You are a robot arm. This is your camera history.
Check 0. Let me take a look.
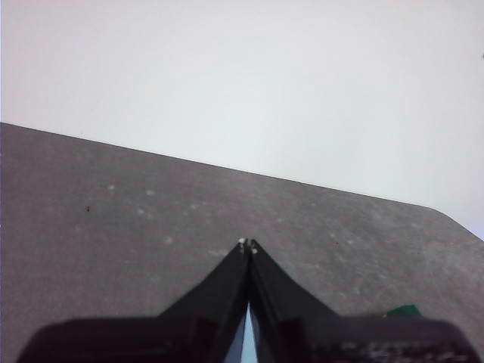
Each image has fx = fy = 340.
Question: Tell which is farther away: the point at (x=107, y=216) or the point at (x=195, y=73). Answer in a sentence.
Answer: Measured from the camera, the farther of the point at (x=107, y=216) and the point at (x=195, y=73) is the point at (x=195, y=73).

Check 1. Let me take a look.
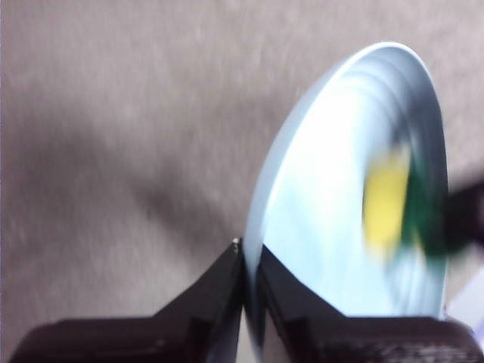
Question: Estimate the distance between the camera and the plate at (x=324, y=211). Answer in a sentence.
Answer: The distance between the camera and the plate at (x=324, y=211) comes out to 6.5 inches.

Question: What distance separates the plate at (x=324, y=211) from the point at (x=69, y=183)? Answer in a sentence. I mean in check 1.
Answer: The real-world distance between the plate at (x=324, y=211) and the point at (x=69, y=183) is approximately 9.0 inches.

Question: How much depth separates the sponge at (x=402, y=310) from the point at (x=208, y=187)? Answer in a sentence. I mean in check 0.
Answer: The point at (x=208, y=187) is farther from the camera than the sponge at (x=402, y=310) by 9.7 inches.

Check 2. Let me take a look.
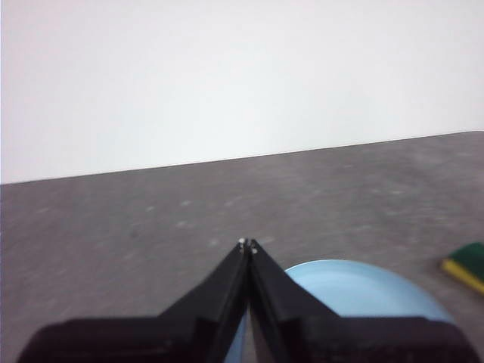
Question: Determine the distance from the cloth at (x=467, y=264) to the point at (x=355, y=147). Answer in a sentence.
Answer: The point at (x=355, y=147) lies at a distance from the cloth at (x=467, y=264) of about 20.5 inches.

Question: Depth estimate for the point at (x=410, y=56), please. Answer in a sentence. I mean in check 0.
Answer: Measured from the camera, the point at (x=410, y=56) is 33.1 inches away.

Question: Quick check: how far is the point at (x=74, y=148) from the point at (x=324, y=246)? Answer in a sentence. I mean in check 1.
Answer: Taking depth into account, the point at (x=74, y=148) and the point at (x=324, y=246) are 9.6 inches apart.

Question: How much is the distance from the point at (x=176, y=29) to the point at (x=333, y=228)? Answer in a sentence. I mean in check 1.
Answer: The point at (x=176, y=29) and the point at (x=333, y=228) are 12.4 inches apart.

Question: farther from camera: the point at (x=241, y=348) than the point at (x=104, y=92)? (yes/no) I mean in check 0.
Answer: No.

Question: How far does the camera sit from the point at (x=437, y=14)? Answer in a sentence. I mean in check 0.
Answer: The point at (x=437, y=14) has a depth from the camera of 31.8 inches.

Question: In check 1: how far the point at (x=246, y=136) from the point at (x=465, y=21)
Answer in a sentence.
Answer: The vector from the point at (x=246, y=136) to the point at (x=465, y=21) has a length of 19.2 inches.

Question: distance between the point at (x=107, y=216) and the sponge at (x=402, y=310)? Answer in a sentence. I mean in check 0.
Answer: The 3D distance between the point at (x=107, y=216) and the sponge at (x=402, y=310) comes to 17.8 inches.

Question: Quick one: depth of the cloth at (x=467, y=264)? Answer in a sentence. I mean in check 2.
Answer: In camera coordinates, the cloth at (x=467, y=264) has a depth of 17.5 inches.

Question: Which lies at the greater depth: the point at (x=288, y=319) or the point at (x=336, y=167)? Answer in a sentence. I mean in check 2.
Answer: Of the point at (x=288, y=319) and the point at (x=336, y=167), the more distant from the viewpoint is the point at (x=336, y=167).

